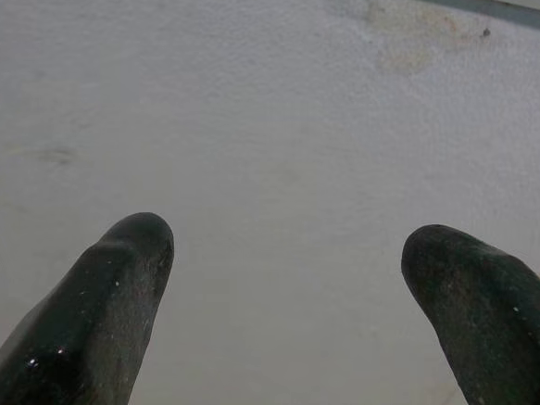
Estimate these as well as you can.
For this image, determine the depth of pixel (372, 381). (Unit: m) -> Its depth is about 0.488 m.
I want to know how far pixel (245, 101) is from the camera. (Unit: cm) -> 26.5 cm, roughly.
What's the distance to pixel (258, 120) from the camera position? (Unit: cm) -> 27.4 cm, roughly.
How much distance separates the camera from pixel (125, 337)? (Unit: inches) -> The depth is 2.8 in.
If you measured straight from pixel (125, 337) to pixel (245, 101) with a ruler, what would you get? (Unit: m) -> ~0.217 m
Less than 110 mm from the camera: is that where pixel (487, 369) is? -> Yes.
